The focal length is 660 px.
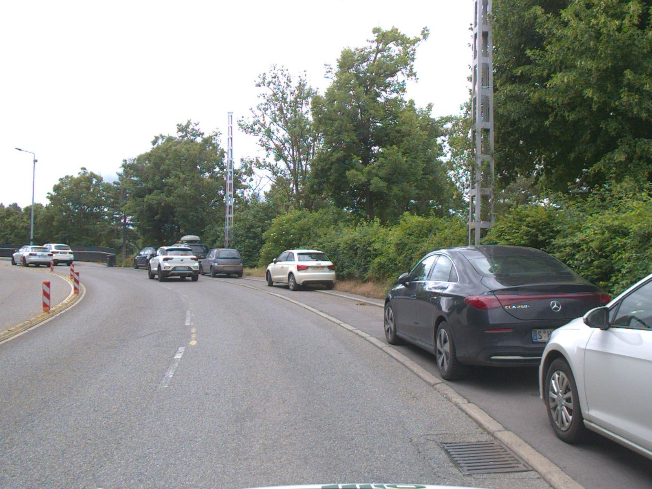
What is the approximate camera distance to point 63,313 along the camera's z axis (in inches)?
607

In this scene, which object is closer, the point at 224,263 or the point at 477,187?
the point at 477,187

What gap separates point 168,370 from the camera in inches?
331

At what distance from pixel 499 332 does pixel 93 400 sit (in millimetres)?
4138

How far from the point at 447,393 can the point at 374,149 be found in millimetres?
24865

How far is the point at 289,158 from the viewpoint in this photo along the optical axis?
46588 mm

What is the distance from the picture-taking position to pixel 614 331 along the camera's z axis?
14.6 feet

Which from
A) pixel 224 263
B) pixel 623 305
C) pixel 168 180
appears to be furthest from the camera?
pixel 168 180

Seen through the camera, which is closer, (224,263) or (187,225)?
(224,263)

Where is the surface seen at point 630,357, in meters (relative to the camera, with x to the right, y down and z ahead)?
(1.93, 0.68, 4.13)

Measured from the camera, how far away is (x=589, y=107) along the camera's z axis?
1182cm

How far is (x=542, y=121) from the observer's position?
1394 centimetres

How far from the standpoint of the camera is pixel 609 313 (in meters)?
4.38

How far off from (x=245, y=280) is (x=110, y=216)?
38.8 metres

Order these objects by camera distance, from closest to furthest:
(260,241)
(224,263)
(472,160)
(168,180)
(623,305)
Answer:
(623,305), (472,160), (224,263), (260,241), (168,180)

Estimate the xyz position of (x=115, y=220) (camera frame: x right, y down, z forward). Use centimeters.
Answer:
(-2201, -237, 6939)

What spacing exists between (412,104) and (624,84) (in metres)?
18.9

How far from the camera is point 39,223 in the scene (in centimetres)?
6957

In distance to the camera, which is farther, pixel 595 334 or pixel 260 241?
pixel 260 241

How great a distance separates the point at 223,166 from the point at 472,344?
4066 centimetres

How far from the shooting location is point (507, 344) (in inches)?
259

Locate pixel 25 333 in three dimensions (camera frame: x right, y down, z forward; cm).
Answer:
(-541, 152, 1195)

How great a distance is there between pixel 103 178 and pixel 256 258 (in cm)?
3891
